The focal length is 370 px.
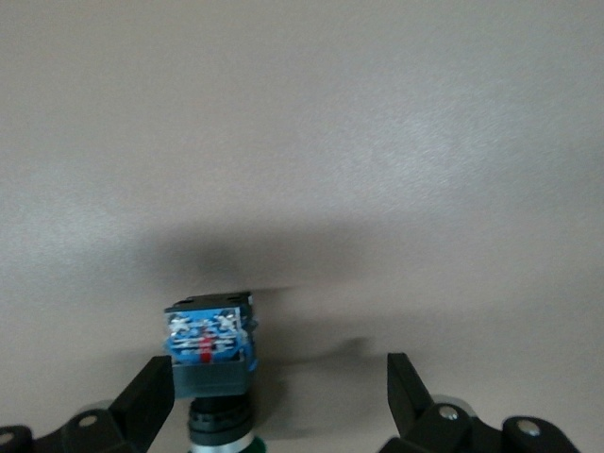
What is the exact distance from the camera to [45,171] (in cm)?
18.4

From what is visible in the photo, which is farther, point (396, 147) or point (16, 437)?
point (396, 147)

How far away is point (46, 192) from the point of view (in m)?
0.185

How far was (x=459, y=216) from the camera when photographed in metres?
0.169

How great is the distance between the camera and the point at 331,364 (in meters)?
0.179

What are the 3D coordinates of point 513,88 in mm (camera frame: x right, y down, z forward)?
(95, -63, 164)

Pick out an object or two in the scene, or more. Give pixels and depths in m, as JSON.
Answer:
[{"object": "button", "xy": [209, 344], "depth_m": 0.157}]

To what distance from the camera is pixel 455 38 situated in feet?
0.539

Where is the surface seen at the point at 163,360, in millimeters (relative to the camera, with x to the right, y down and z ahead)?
(-56, 52, 144)

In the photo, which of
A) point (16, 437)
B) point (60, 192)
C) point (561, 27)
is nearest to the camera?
point (16, 437)

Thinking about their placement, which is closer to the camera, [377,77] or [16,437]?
[16,437]

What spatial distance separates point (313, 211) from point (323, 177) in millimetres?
17

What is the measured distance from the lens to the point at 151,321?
0.185 metres

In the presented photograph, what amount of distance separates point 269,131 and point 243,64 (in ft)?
0.112

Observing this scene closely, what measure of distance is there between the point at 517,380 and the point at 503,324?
1.12 inches

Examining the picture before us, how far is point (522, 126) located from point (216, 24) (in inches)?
5.91

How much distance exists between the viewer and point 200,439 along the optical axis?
0.517 feet

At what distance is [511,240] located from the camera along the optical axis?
0.168 meters
